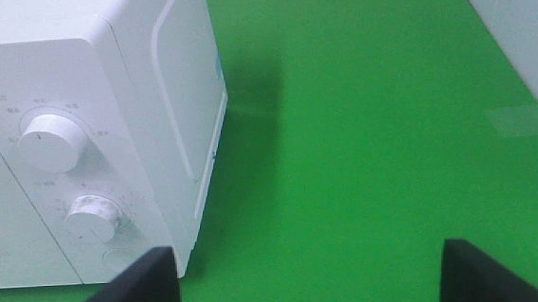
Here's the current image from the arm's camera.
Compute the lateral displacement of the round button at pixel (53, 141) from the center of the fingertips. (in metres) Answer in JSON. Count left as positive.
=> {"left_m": 0.156}
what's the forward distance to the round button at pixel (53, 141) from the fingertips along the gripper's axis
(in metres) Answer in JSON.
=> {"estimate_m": 0.189}
